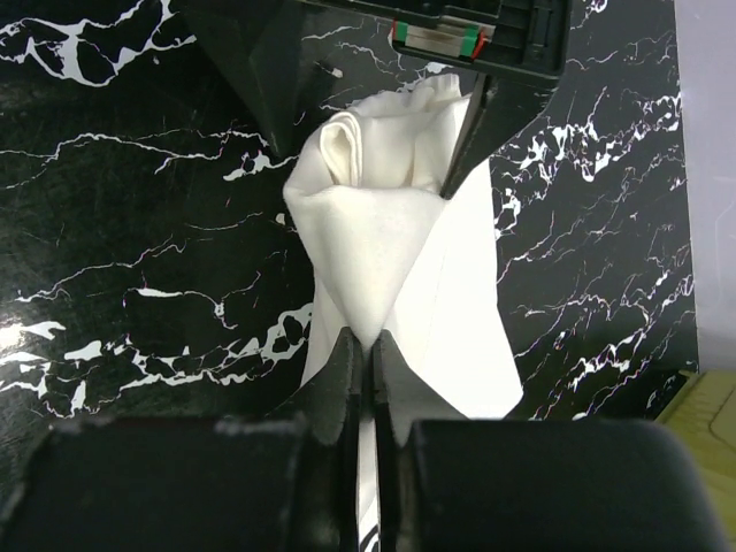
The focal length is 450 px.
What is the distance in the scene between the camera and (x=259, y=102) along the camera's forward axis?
0.645 feet

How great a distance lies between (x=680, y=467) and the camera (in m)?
0.032

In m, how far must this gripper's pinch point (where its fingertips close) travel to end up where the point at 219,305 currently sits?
0.111

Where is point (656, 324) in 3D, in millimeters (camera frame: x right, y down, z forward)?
(329, 51, 518)

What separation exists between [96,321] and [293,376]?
104 mm

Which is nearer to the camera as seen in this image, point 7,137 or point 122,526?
point 122,526

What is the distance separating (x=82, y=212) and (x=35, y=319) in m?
0.049

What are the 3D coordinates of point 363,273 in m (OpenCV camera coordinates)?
(-0.003, -0.003, 0.152)

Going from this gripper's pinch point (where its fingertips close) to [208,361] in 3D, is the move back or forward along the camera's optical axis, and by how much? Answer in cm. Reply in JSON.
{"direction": "forward", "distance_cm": 7.9}

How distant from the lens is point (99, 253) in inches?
7.77

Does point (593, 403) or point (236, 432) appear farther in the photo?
point (593, 403)

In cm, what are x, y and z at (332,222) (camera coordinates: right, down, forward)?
(-1.3, -2.0, 15.1)

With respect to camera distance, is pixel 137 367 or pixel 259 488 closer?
pixel 259 488

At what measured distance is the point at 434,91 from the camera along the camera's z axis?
0.260 meters

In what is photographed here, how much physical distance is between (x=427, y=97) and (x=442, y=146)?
1.94 inches

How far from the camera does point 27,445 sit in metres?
0.188

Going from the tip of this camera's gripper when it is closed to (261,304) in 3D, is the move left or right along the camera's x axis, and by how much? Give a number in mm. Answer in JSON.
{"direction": "left", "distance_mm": 58}

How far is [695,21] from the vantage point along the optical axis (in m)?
0.474

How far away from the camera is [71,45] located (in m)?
0.185

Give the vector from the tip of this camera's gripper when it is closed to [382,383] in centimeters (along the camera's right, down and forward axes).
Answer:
(0.4, 0.3, -5.2)

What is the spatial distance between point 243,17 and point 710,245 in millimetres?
599

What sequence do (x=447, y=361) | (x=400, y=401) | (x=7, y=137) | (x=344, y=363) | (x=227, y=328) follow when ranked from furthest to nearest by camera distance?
(x=447, y=361)
(x=227, y=328)
(x=7, y=137)
(x=344, y=363)
(x=400, y=401)

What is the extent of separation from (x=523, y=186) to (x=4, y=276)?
331mm

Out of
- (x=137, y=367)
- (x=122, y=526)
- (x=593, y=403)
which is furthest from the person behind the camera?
(x=593, y=403)

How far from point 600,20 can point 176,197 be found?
1.320 ft

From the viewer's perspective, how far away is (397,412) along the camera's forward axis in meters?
0.081

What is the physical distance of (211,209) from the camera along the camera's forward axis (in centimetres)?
22.3
